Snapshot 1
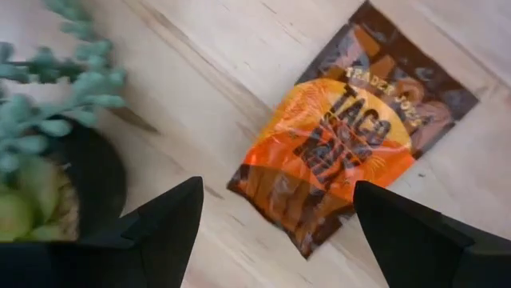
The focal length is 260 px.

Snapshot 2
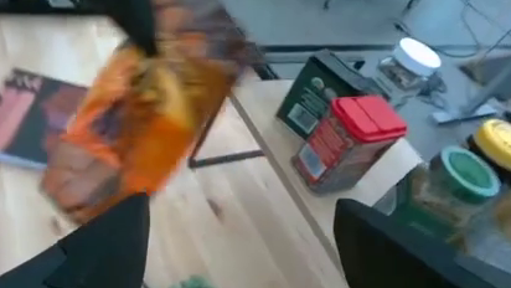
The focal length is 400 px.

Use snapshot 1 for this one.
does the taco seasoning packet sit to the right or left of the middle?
right
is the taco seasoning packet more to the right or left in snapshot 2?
left
